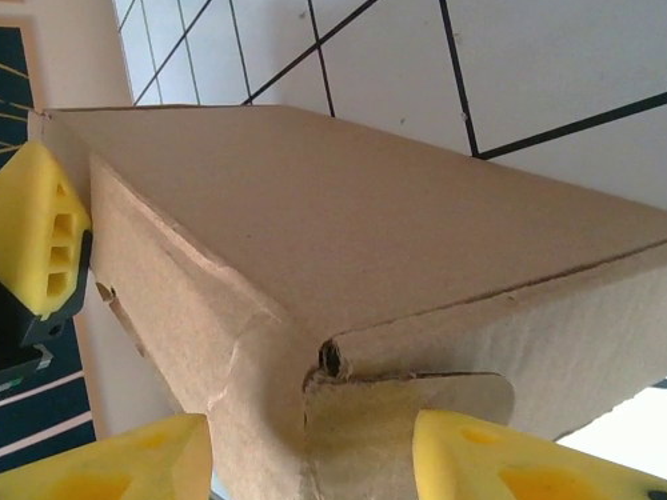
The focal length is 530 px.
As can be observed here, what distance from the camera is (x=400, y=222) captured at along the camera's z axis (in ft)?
0.489

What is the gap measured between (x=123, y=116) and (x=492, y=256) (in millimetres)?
209

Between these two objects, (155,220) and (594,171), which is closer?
(155,220)

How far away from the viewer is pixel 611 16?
192 millimetres

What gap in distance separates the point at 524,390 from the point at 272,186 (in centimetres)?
9.5

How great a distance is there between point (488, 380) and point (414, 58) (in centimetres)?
20.2

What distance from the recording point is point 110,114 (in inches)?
10.35

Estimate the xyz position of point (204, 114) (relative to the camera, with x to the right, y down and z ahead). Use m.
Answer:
(-0.072, -0.076, 0.288)

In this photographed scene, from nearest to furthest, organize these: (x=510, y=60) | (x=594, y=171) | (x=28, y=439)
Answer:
1. (x=594, y=171)
2. (x=510, y=60)
3. (x=28, y=439)

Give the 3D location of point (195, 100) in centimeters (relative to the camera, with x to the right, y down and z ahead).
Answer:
(-13.4, -14.4, 50.0)

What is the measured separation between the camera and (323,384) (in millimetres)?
86

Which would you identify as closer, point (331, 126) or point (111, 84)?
point (331, 126)

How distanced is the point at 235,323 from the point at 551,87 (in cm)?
17.2

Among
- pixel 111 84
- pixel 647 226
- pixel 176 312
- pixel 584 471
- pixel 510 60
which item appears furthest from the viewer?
pixel 111 84

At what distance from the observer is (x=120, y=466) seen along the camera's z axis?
2.74 inches

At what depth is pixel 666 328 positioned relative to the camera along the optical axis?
0.164 metres

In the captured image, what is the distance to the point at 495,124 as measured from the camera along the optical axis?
0.239 meters

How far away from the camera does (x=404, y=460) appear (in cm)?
10.3

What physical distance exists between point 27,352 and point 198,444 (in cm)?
15.7

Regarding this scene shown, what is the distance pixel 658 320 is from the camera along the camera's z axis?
6.22 inches

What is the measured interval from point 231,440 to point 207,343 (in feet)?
0.071

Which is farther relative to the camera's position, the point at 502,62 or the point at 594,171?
the point at 502,62

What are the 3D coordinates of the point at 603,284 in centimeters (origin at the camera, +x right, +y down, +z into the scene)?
(6.4, 0.8, 12.9)
